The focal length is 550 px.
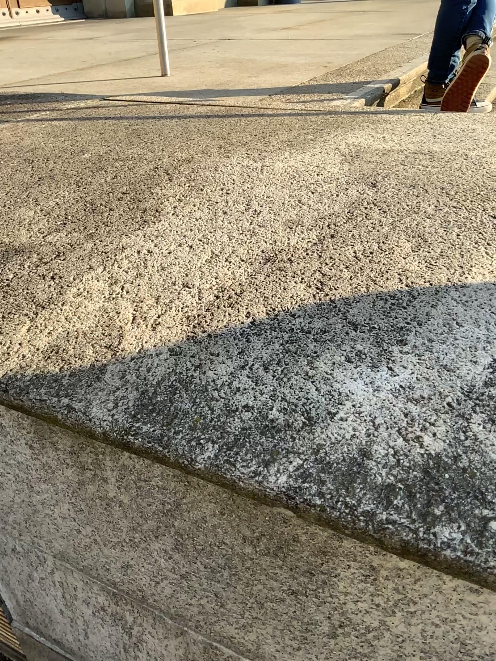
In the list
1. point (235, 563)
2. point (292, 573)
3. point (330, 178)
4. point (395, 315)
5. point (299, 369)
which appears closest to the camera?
point (299, 369)

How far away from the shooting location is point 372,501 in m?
0.42

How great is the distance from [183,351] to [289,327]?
0.12 metres

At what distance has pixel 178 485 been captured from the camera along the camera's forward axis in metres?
0.71

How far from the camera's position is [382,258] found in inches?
29.0

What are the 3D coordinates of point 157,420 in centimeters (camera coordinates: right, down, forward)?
(-8, 9, 50)

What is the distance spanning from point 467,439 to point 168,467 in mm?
295

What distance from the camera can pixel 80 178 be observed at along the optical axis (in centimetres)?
112

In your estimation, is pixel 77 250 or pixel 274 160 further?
pixel 274 160

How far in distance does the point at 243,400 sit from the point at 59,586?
2.76ft

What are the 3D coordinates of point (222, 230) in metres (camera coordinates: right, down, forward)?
(-0.04, -0.14, 0.85)

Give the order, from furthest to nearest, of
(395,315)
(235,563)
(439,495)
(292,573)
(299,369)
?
(235,563)
(292,573)
(395,315)
(299,369)
(439,495)

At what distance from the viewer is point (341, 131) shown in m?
1.36

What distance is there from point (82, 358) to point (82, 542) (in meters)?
0.51

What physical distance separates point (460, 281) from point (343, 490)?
1.16 ft

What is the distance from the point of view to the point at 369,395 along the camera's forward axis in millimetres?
511

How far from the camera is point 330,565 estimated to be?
64 cm

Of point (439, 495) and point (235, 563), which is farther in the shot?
point (235, 563)

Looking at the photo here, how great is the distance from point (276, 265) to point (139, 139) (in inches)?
31.6

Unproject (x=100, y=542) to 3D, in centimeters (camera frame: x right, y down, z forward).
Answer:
(-24, 37, 92)

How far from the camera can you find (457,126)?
1.35m

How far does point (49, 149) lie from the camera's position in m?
1.32

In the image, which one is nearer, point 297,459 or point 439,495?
point 439,495
